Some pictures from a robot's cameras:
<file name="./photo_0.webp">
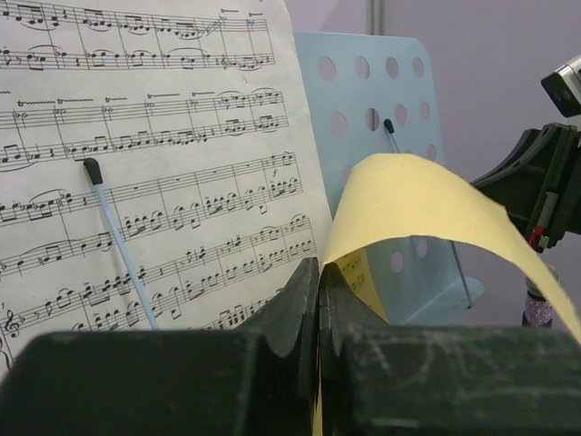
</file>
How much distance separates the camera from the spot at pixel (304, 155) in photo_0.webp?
about 26.9 cm
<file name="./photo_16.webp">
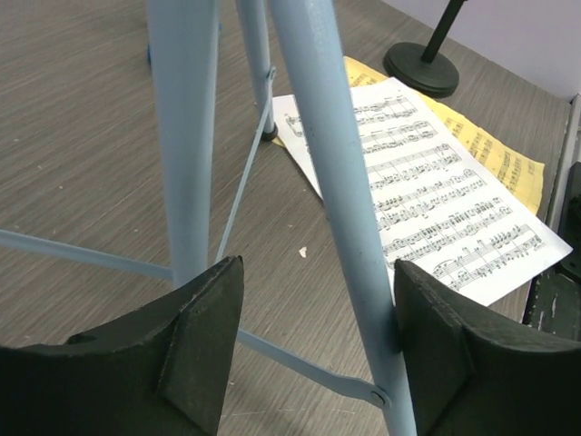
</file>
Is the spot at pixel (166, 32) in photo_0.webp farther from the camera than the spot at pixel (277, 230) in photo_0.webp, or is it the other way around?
the spot at pixel (277, 230) in photo_0.webp
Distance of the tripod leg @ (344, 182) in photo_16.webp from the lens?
about 9.8 cm
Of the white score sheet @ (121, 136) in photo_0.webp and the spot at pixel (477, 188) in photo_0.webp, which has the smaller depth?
the white score sheet @ (121, 136) in photo_0.webp
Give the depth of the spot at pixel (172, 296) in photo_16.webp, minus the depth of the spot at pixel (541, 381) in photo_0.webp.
7.7 cm
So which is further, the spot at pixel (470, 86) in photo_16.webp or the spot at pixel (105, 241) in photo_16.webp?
the spot at pixel (470, 86) in photo_16.webp
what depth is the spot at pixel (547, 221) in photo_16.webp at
about 41.3 cm
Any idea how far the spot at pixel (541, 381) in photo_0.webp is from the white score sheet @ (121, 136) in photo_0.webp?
about 21.4 cm
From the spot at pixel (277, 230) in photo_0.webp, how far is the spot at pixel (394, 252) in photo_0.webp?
about 13.4 cm
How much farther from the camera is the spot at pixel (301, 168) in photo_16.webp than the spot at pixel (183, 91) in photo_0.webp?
15.4 cm
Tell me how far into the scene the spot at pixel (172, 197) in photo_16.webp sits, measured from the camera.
about 15.7 cm
